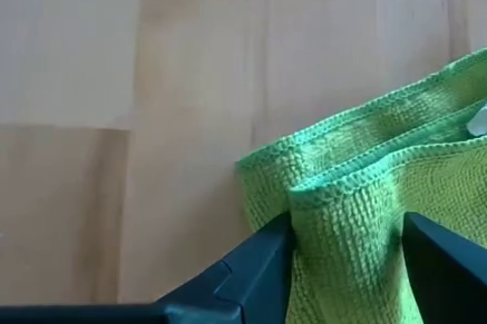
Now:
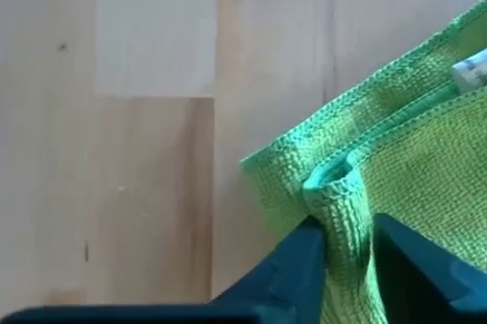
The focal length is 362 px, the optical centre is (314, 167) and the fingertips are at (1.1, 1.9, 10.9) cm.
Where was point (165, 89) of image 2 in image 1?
[69, 117]
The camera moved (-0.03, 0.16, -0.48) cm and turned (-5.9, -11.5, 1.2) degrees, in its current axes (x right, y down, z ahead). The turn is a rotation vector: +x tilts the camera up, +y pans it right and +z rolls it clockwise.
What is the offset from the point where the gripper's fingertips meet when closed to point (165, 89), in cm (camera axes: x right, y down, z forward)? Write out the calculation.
Same point in image 1: (69, 117)
Lens distortion: small
Corrected for the turn = (69, 117) rotated by (5.9, 11.5, -1.2) degrees = (159, 90)
Disparity in x = 159 - 165 = -6 px, too small to triangulate
Depth ≈ 13.3 cm
Right of the camera = (x - centre x) · depth / focal length = (165 - 314) · 13.3 / 362 = -5.5 cm
Down from the camera = (y - centre y) · depth / focal length = (89 - 167) · 13.3 / 362 = -2.9 cm
Offset = (right, down, depth) - fingertips = (-5.5, -2.9, 13.3) - (1.1, 1.9, 10.9) = (-6.6, -4.8, 2.4) cm
Would the fingertips close on that exact spot? no
